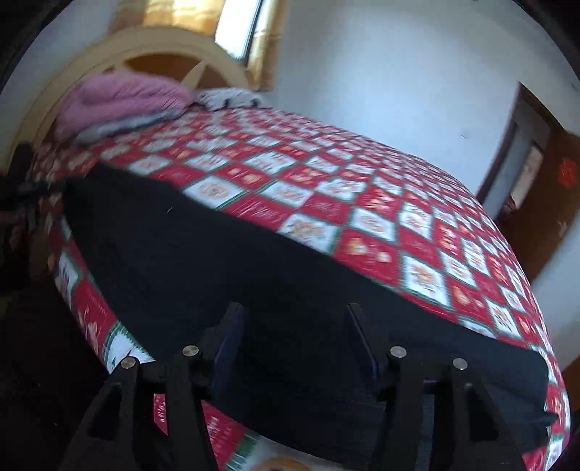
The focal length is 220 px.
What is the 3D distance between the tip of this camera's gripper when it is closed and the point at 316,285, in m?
0.109

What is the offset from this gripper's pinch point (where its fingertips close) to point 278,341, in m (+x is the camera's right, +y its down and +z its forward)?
(-0.013, 0.043, 0.052)

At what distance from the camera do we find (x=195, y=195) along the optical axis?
32.4cm

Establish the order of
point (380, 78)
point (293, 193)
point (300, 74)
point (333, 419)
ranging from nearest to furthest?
point (333, 419) → point (293, 193) → point (380, 78) → point (300, 74)

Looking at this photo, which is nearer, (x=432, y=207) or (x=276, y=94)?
(x=432, y=207)

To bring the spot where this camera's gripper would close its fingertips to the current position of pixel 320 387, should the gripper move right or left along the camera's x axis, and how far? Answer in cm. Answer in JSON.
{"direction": "right", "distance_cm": 2.2}

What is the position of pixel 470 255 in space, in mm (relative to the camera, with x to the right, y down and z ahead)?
(421, 16, 404)

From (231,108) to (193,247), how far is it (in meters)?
1.155

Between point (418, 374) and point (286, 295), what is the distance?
16.7 centimetres

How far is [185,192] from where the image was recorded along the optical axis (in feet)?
1.056

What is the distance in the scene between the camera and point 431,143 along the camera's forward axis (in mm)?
1754

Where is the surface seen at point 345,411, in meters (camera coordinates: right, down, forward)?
(0.042, 0.130, 0.140)

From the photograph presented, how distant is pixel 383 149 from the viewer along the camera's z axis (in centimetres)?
111.6

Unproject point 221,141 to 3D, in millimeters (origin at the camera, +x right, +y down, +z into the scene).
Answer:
(-204, -309, 563)

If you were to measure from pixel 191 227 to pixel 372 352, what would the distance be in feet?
0.826

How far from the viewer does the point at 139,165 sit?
1.199ft

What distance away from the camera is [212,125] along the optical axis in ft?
2.247

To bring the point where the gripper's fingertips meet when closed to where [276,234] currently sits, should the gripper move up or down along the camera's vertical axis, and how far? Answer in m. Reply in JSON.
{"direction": "up", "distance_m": 0.056}

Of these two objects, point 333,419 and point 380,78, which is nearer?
point 333,419

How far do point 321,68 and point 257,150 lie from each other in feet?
6.663

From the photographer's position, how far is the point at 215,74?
111.6cm

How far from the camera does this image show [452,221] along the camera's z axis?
511 mm

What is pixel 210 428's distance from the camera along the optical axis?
0.130 meters

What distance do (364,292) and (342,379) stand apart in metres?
0.107

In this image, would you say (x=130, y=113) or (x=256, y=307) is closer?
(x=256, y=307)

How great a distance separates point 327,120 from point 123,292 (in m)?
2.412

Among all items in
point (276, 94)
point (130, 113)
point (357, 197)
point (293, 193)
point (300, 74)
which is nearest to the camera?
point (293, 193)
